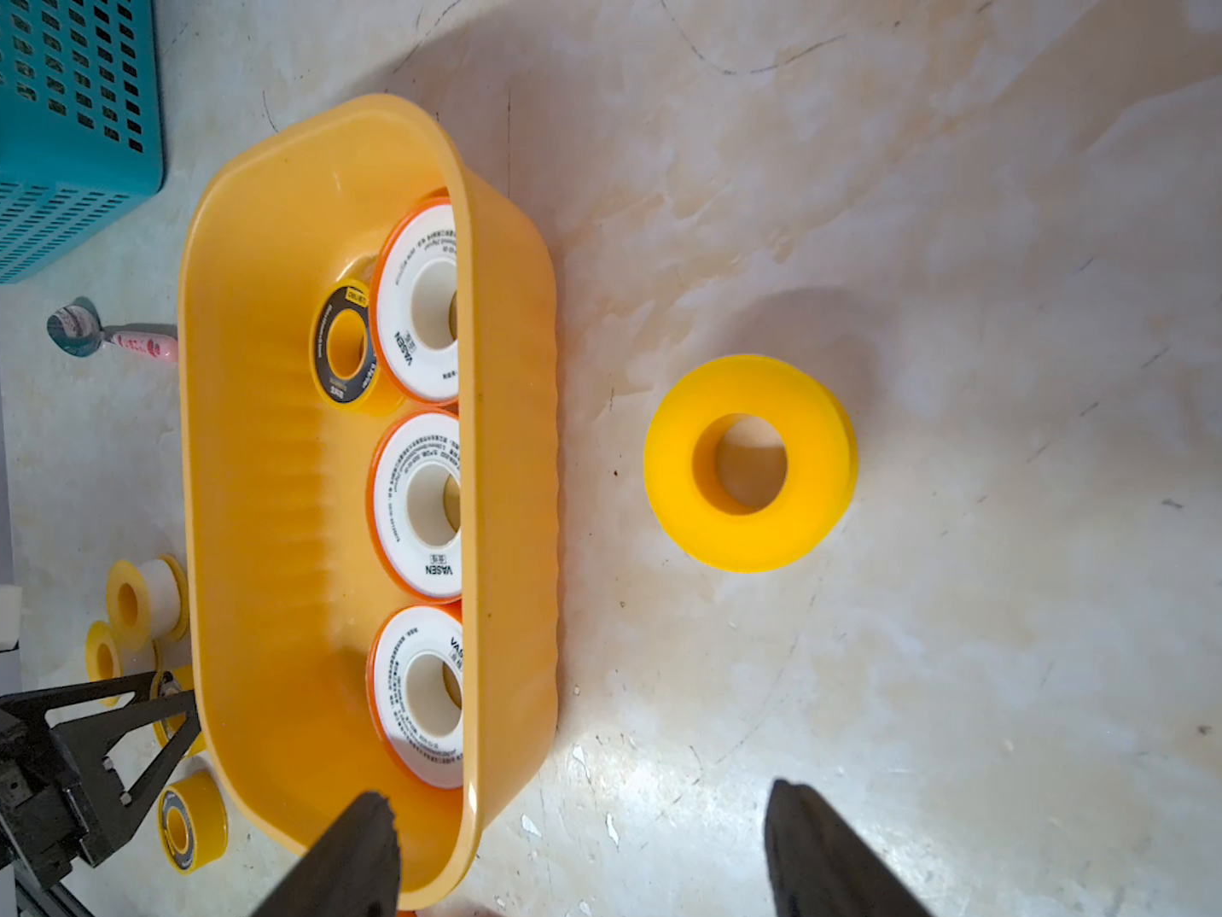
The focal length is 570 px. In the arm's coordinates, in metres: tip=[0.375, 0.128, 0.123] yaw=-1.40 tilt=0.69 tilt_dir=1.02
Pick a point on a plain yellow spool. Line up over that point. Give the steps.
Plain yellow spool: at (741, 539)
Spot straight below the gripper: (766, 657)
Gap right in the picture ≈ 0.000 m
Gap up in the picture ≈ 0.039 m
Picture right, in the arm's axes = (cos(yaw), sin(yaw)) = (cos(-1.40), sin(-1.40)) = (0.170, -0.985)
Picture up, in the arm's axes = (-sin(yaw), cos(yaw)) = (0.985, 0.170)
Move = gap right × picture right + gap up × picture up = 0.000 × (0.170, -0.985) + 0.039 × (0.985, 0.170) = (0.038, 0.007) m
Goal = tip + move = (0.375, 0.128) + (0.038, 0.007) = (0.413, 0.135) m
Distance to move = √(0.038² + 0.007²) = 0.039 m
Lined up before moving (within 0.02 m)? 0.039 ≥ 0.02, so no
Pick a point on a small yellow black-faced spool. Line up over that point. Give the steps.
Small yellow black-faced spool: at (354, 382)
Spot straight below the gripper: (766, 657)
Gap right in the picture ≈ -0.178 m
Gap up in the picture ≈ 0.095 m
Picture right, in the arm's axes = (cos(yaw), sin(yaw)) = (cos(-1.40), sin(-1.40)) = (0.170, -0.985)
Picture up, in the arm's axes = (-sin(yaw), cos(yaw)) = (0.985, 0.170)
Move = gap right × picture right + gap up × picture up = -0.178 × (0.170, -0.985) + 0.095 × (0.985, 0.170) = (0.063, 0.191) m
Goal = tip + move = (0.375, 0.128) + (0.063, 0.191) = (0.438, 0.319) m
Distance to move = √(0.063² + 0.191²) = 0.201 m
Lined up before moving (within 0.02 m)? 0.201 ≥ 0.02, so no
